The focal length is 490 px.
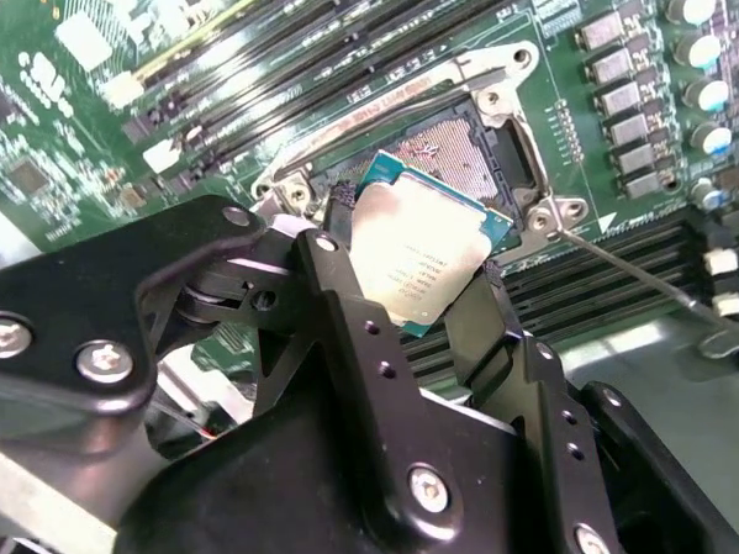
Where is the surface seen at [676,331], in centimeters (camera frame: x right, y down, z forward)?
(12.3, 2.2, 19.2)

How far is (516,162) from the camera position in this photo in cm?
16.2

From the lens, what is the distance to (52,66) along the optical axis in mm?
153

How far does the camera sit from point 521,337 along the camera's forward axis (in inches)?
4.88

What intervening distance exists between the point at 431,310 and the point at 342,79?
0.254 feet

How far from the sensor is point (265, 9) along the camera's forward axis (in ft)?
0.45

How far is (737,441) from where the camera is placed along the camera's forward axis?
0.496ft

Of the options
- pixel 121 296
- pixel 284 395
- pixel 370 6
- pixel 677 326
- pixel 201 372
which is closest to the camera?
pixel 121 296

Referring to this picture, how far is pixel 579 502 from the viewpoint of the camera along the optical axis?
73 mm

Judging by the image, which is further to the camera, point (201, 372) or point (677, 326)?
point (677, 326)

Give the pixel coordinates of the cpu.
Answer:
(416, 238)

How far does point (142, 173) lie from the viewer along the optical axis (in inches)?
6.78

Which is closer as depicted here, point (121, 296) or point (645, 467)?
point (121, 296)

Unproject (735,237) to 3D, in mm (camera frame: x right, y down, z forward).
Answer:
(129, -14, 169)

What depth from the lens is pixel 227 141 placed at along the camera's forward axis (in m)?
0.16

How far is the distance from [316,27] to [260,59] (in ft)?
0.06

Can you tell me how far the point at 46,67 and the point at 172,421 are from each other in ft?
0.61

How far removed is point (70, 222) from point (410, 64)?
0.456 feet
